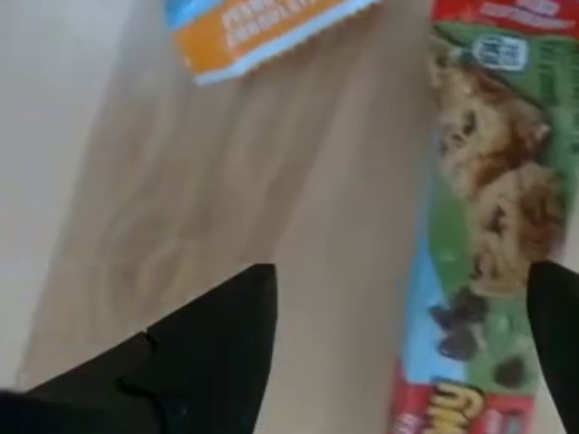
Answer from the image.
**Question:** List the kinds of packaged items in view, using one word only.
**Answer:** Snacks

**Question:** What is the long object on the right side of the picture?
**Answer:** A wrapped chewy snack bar

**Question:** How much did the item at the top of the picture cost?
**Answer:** The photo doesn't show its price, so I can't tell.

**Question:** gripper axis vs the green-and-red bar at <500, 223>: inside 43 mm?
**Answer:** yep

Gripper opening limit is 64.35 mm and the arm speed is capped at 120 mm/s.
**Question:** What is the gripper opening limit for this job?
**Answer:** The gripper opening limit is 64.35 mm.

